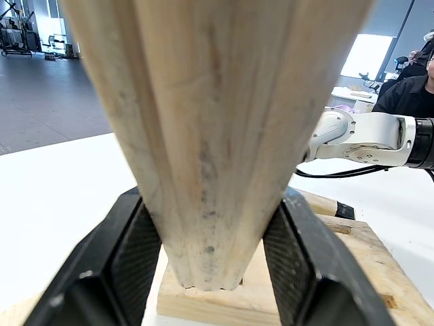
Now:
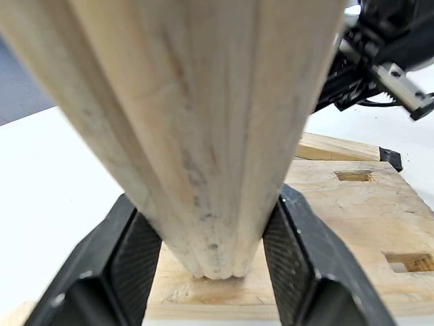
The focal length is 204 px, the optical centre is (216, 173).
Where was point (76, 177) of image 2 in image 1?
[93, 210]
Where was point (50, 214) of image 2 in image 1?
[70, 236]
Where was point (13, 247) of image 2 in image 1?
[38, 259]
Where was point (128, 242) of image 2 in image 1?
on the gripper
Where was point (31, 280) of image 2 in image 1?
hidden
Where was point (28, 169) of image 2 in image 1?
[53, 200]
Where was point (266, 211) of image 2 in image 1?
on the gripper
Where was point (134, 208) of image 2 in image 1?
on the gripper
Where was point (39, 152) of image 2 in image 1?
[64, 187]
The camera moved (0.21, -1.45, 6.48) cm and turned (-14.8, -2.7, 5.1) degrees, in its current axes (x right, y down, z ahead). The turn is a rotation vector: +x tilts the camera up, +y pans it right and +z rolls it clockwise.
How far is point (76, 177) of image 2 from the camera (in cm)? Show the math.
Match in image 1: (93, 210)
Lens distortion: small
Without the rotation = (93, 210) rotated by (14.8, 2.7, -5.1) degrees = (109, 167)
Parallax in x = 109 - 76 = 33 px
Pixels from centre = 109 - 216 = -107 px
Depth = (focal length · move right - pixels from centre · move ahead) / parallax = (204 · 0.21 - (-107) · 6.48) / 33 = (42.84 - (-693.36)) / 33 = 736.2 / 33 = 22.3 cm
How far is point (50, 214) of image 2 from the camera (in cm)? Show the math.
Match in image 1: (70, 236)
Lens distortion: small
Without the rotation = (70, 236) rotated by (14.8, 2.7, -5.1) degrees = (94, 192)
Parallax in x = 94 - 50 = 44 px
Pixels from centre = 94 - 216 = -122 px
Depth = (focal length · move right - pixels from centre · move ahead) / parallax = (204 · 0.21 - (-122) · 6.48) / 44 = (42.84 - (-790.56)) / 44 = 833.4 / 44 = 18.9 cm
